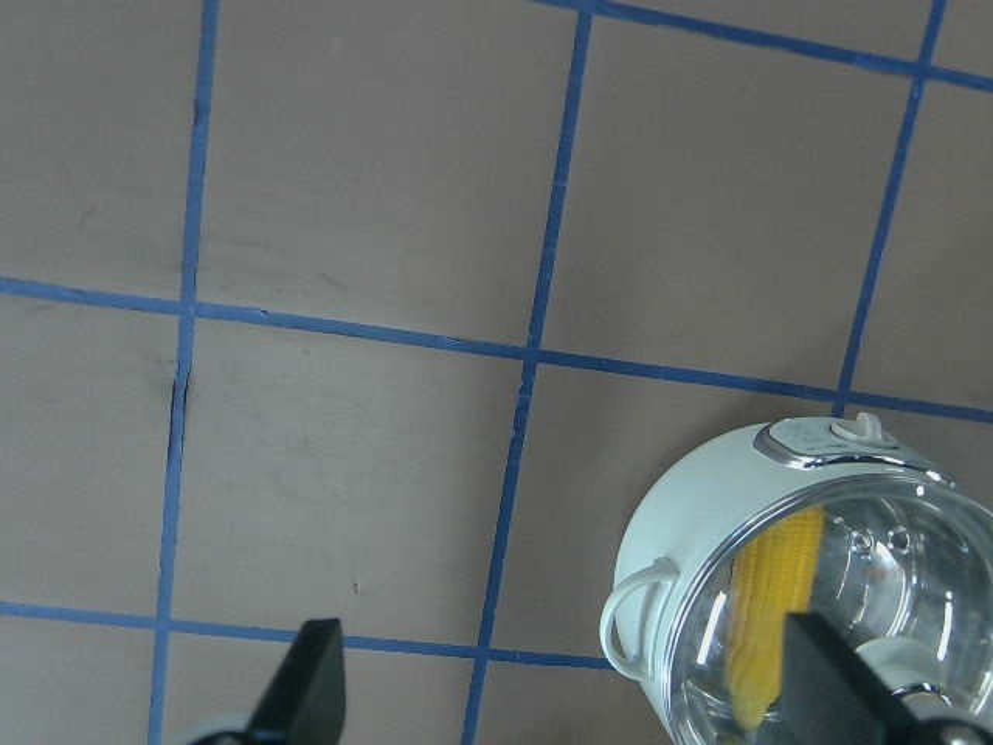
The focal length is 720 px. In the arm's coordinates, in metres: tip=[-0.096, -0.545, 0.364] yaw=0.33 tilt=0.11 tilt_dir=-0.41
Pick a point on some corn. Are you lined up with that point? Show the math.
Corn: at (773, 567)
Spot straight below the gripper: (477, 365)
Gap right in the image ≈ 0.185 m
Gap up in the image ≈ -0.123 m
Image right, in the arm's axes = (cos(yaw), sin(yaw)) = (cos(0.33), sin(0.33)) = (0.946, 0.324)
Image up, in the arm's axes = (-sin(yaw), cos(yaw)) = (-0.324, 0.946)
Move = gap right × image right + gap up × image up = 0.185 × (0.946, 0.324) + (-0.123) × (-0.324, 0.946) = (0.215, -0.056) m
New position = tip + move = (-0.096, -0.545) + (0.215, -0.056) = (0.119, -0.601) m
Distance to move = √(0.215² + (-0.056)²) = 0.222 m
Lined up (within 0.02 m)? 0.222 ≥ 0.02, so no
